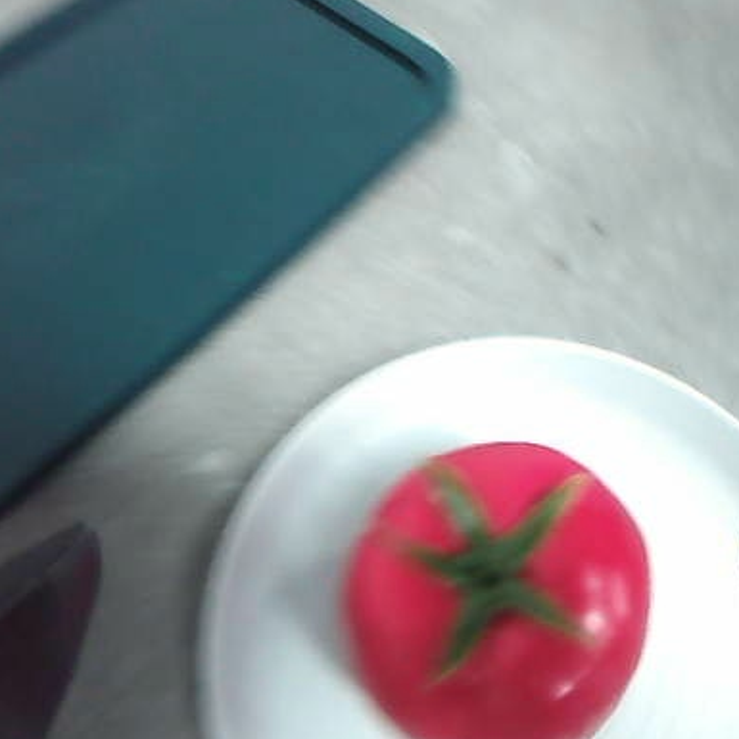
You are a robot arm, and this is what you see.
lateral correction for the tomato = right 16 mm
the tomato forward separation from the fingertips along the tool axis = 65 mm
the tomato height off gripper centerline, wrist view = down 57 mm
